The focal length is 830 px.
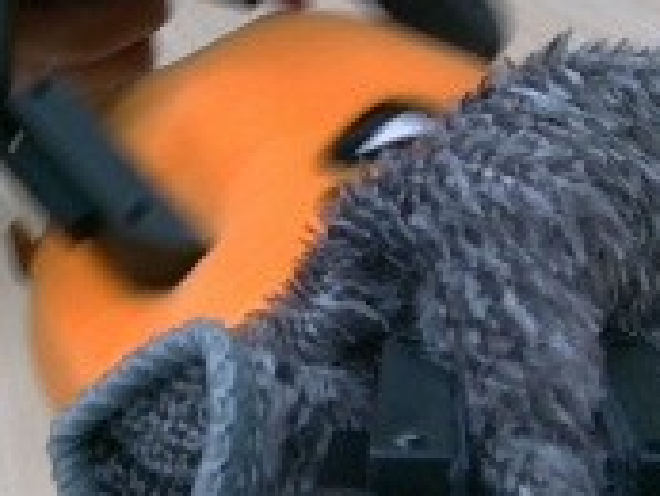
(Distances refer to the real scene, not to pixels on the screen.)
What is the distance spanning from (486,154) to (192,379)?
4.3 cm

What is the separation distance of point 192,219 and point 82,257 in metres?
0.025

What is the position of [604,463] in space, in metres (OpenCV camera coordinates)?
(0.026, 0.020, 0.075)

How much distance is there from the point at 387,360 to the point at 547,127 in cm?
3.3

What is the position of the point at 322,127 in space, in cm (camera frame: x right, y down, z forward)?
(-0.1, -2.1, 15.3)

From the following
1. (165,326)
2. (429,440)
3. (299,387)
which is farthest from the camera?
(165,326)

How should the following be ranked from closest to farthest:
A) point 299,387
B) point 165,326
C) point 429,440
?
point 429,440, point 299,387, point 165,326

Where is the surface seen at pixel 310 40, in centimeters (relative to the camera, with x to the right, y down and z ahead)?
(-0.3, -4.1, 17.1)

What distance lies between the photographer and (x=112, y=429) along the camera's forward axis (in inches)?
4.28

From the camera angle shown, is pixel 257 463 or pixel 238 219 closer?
pixel 257 463

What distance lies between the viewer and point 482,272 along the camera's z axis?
0.087 metres

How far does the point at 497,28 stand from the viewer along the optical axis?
0.594 ft

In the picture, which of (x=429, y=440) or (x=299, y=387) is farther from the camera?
(x=299, y=387)

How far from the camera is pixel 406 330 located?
3.63 inches

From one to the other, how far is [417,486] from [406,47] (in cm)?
11.7

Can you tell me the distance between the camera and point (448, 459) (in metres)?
0.070

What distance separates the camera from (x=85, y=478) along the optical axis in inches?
4.24

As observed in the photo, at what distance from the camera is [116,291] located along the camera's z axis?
14.3 cm

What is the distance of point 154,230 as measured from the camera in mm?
139

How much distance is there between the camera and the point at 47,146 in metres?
0.146

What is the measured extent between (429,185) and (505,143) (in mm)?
10

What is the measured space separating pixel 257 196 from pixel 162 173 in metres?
0.027

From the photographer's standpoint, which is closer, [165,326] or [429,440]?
[429,440]
